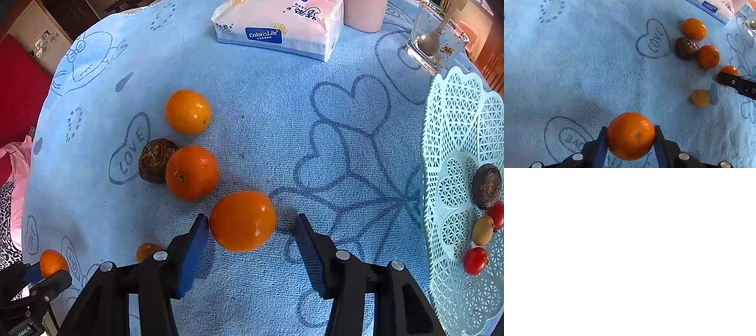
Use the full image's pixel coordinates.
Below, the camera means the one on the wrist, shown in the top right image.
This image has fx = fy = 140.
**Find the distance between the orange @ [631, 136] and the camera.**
9.7 centimetres

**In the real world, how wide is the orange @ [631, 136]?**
3.7 centimetres

